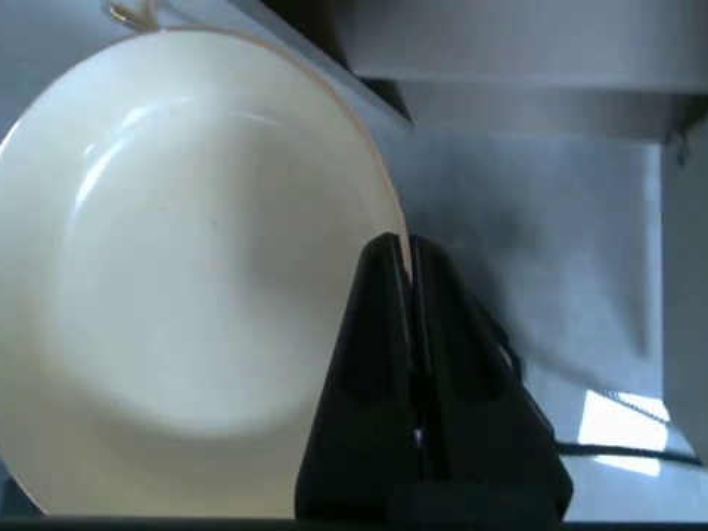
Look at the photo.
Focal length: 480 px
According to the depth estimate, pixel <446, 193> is nine hundred fifty-four millimetres from the camera.
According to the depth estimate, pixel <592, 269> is eight hundred seventy-three millimetres from the camera.
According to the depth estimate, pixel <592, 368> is eight hundred eighty-five millimetres from the camera.
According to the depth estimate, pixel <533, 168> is eight hundred ninety-seven millimetres from the camera.
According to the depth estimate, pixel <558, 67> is five hundred thirty-six millimetres from the camera.
